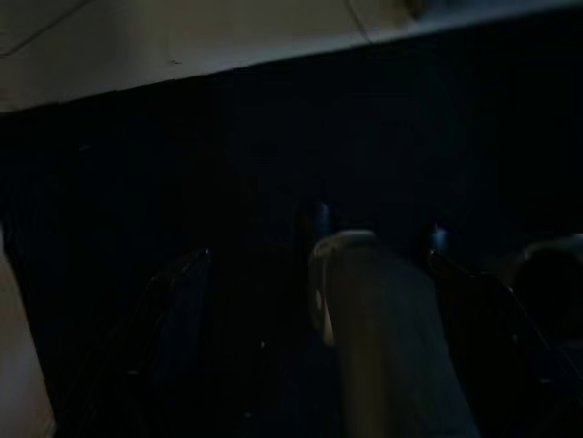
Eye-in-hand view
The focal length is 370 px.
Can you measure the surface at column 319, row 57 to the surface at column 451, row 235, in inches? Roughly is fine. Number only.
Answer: 15
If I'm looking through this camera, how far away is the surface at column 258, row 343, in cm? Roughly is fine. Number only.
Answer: 64
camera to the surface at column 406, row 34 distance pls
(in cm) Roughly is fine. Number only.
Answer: 62
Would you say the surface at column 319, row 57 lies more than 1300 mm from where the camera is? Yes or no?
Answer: No
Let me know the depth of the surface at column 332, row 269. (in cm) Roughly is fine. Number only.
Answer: 25
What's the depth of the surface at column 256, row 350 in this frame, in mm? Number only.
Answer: 644
